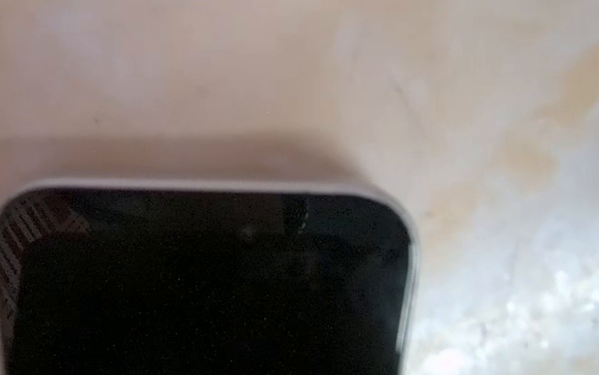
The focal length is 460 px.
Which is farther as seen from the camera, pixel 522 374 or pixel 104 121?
pixel 522 374

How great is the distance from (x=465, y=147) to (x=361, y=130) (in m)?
0.02

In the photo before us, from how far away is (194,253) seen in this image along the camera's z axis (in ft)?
0.23

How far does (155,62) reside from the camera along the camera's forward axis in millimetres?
72

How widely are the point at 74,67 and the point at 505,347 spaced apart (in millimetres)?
92

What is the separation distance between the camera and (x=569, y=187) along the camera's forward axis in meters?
0.09

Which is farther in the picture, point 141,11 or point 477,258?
point 477,258

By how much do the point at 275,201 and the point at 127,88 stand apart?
3.0 cm

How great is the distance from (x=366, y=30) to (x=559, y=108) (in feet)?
0.12

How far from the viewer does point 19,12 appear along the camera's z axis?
2.57 inches

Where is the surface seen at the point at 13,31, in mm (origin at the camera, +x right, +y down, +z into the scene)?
(-45, -23, 66)

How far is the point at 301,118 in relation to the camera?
0.08 metres

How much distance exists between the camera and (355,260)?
7.3 cm

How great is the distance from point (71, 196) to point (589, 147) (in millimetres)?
86

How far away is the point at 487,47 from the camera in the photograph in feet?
0.27

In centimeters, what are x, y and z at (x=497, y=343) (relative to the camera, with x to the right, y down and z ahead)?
(3.6, 2.8, 9.7)

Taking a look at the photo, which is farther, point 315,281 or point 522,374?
point 522,374

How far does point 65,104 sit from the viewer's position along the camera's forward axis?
0.07 meters

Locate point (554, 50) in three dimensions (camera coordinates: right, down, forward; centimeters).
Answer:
(3.9, -2.1, 8.5)

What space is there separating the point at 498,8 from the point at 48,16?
2.80 inches

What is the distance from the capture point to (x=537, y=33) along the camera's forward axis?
0.276 feet
